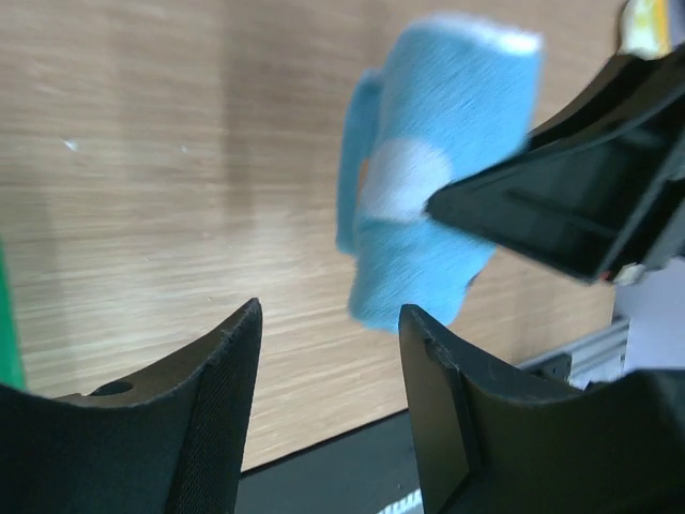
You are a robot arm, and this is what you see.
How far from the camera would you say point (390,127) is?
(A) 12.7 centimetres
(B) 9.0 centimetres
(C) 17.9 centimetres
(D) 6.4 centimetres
(C) 17.9 centimetres
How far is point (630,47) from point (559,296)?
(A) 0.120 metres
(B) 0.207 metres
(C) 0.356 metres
(C) 0.356 metres
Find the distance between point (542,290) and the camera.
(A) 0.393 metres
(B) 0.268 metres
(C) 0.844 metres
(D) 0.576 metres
(D) 0.576 metres
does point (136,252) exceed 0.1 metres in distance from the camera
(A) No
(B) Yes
(B) Yes
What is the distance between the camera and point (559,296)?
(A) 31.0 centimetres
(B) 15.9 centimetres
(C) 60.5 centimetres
(C) 60.5 centimetres
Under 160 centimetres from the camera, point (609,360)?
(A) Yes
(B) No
(A) Yes
